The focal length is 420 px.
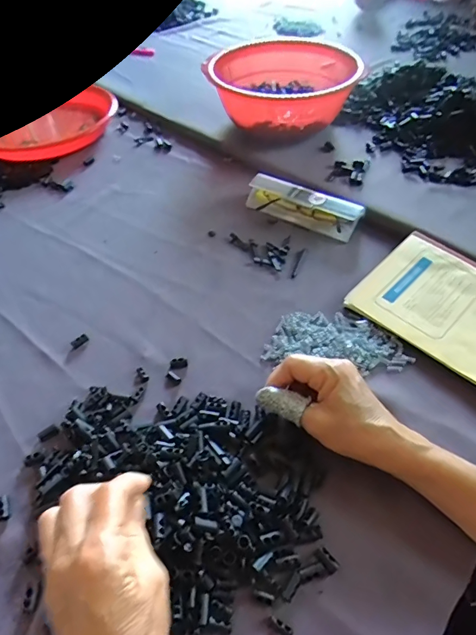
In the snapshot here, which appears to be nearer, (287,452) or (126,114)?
(287,452)

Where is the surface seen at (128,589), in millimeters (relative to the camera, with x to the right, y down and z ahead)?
(-57, 142, 217)

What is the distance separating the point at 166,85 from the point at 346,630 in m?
0.855

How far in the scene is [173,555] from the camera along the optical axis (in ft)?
0.960

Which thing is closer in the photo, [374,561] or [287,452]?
[374,561]

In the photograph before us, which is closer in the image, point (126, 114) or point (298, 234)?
point (298, 234)

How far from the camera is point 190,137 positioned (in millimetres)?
724

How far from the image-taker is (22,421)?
15.37 inches

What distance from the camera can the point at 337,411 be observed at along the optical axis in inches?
12.63

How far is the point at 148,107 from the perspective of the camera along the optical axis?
0.772 m

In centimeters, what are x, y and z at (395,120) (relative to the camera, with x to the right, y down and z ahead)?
(25.6, -32.1, 67.6)

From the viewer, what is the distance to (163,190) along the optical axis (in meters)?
0.630

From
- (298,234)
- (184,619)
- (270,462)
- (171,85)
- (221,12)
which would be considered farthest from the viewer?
(221,12)

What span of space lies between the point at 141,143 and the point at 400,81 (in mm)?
466

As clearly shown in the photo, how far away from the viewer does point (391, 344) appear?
1.384 feet

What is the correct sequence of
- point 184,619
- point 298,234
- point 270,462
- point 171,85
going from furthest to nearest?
point 171,85, point 298,234, point 270,462, point 184,619

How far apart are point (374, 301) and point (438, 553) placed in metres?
0.234

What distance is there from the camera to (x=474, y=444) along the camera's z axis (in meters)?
0.358

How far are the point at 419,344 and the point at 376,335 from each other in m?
0.041

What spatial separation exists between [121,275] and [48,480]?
0.253 metres

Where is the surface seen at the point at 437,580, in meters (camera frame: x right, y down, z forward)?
(0.142, 0.187, 0.295)

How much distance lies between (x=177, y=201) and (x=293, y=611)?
507 millimetres

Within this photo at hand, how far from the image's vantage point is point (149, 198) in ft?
2.022
